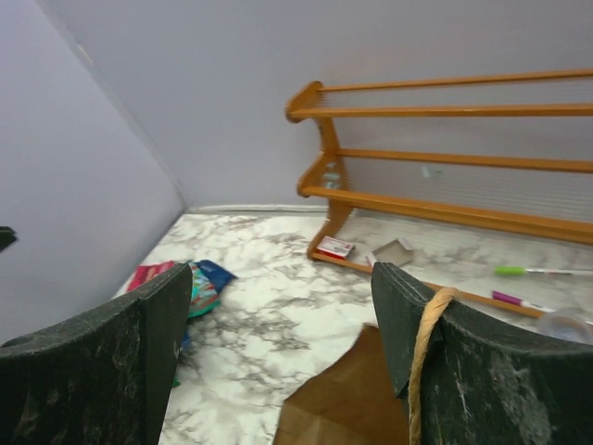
Q: What's the depth of the snacks seen at (204, 293) in this frame (metres)? A rough figure will do.
A: around 0.72 m
Q: What's the depth of pixel (557, 294) in this frame (metres)? A rough figure will do.
A: around 0.54 m
Q: What's the depth of pixel (6, 258) in this frame (metres)? A rough figure will do.
A: around 0.72 m
Q: What's the depth of pixel (221, 303) in this frame (metres)? A rough figure will do.
A: around 0.75 m
Q: What's the depth of pixel (146, 126) in this frame (metres)? A rough figure will do.
A: around 0.94 m
